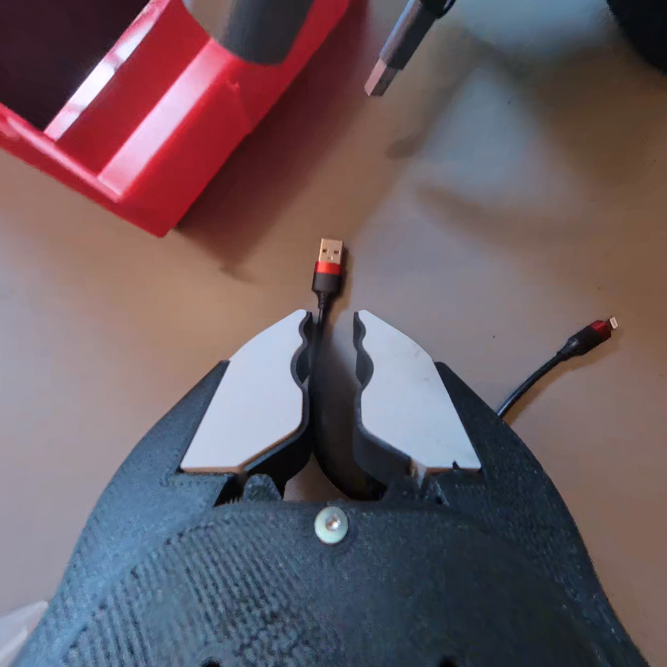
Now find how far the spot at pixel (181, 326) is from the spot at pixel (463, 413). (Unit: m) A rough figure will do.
0.14 m
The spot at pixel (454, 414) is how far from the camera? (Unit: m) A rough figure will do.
0.08 m
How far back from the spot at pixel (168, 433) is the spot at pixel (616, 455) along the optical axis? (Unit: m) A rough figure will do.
0.07 m
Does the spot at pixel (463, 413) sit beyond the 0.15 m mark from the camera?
No
